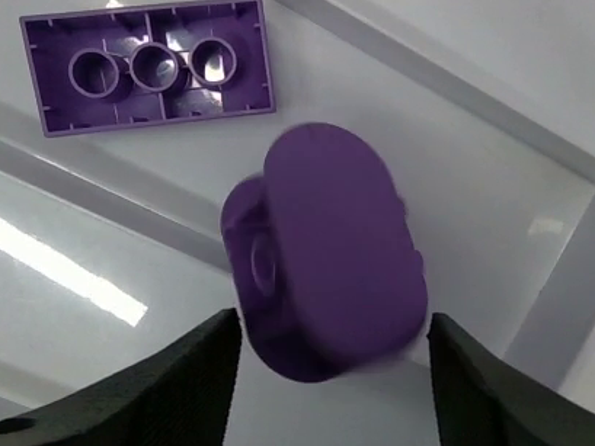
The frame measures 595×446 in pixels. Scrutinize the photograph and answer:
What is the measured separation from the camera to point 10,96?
0.603 ft

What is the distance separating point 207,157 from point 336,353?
88mm

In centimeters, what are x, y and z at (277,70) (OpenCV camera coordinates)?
(-0.6, -4.8, 18.5)

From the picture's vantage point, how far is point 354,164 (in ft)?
0.467

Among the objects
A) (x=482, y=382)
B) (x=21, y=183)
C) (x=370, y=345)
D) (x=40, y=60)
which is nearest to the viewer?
(x=482, y=382)

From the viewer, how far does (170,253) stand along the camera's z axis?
7.60 inches

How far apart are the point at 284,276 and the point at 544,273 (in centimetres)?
11.4

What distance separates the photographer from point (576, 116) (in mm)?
190

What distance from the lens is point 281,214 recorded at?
0.440 feet

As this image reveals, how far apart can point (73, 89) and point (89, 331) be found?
8.0 centimetres

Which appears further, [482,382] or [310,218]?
[310,218]

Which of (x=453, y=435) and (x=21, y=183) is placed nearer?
(x=453, y=435)

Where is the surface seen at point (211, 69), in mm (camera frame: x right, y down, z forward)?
(-24, -44, 167)

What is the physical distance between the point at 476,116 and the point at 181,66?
96 mm

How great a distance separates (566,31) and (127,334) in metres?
0.180

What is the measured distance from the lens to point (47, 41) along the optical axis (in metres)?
0.163

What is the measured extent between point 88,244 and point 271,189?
0.278 ft

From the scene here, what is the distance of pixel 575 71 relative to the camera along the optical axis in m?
0.188

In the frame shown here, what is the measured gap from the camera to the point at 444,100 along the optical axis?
0.617 feet

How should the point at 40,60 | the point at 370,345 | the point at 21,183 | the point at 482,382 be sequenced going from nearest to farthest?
the point at 482,382 → the point at 370,345 → the point at 40,60 → the point at 21,183

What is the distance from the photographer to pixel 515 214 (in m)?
0.195

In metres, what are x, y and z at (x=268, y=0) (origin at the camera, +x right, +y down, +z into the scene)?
(-0.009, -0.069, 0.182)
